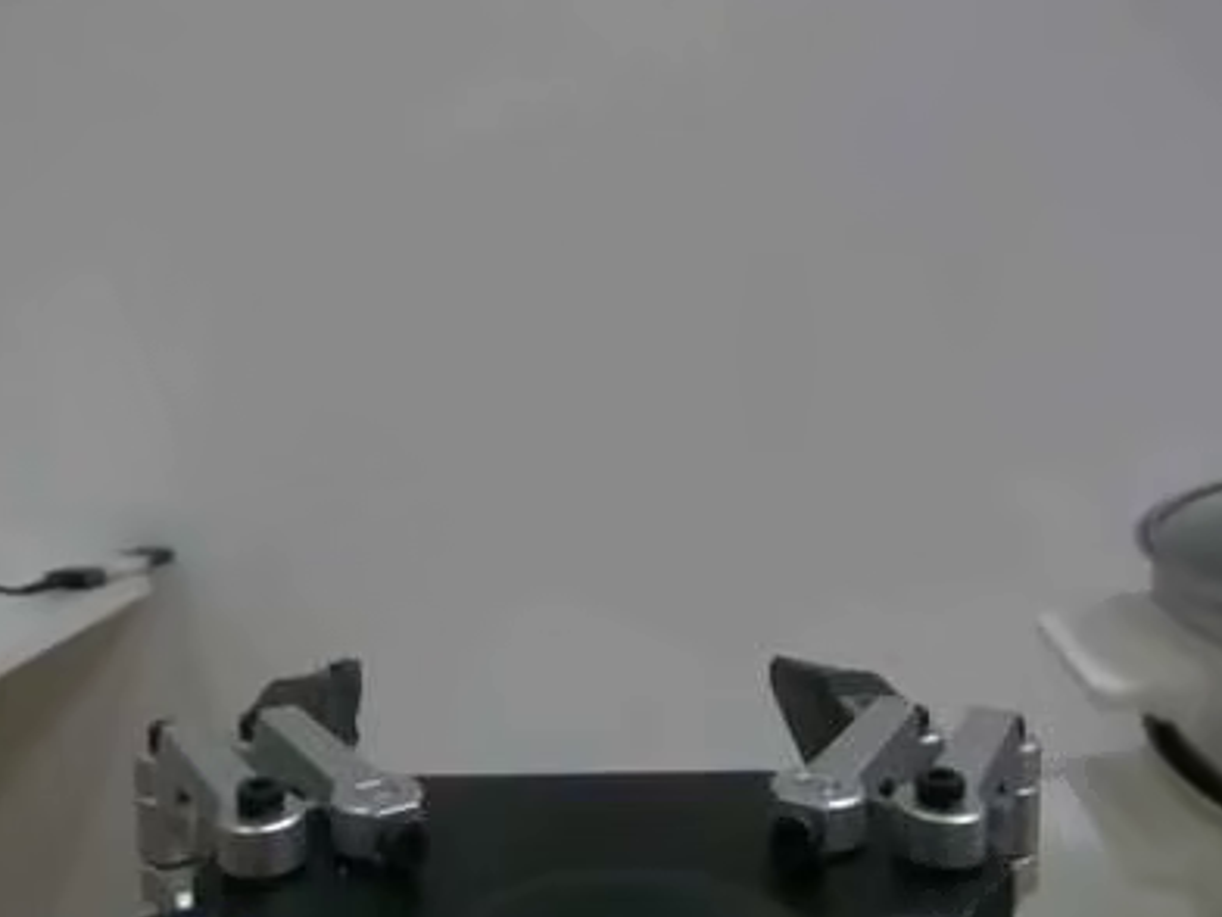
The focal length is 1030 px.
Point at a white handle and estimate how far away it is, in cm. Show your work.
Pixel: (1145, 669)
Edge pixels: (1066, 612), (1220, 718)
Span in pixels = √((1220 - 1066)² + (718 - 612)²) = 187 px
Physical span ≈ 6.2 cm
Depth = focal length · physical span / span in pixels = 1030 · 6.2 / 187 = 34.1 cm
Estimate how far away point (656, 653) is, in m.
0.67
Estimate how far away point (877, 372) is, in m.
0.64
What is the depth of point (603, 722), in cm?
67.9
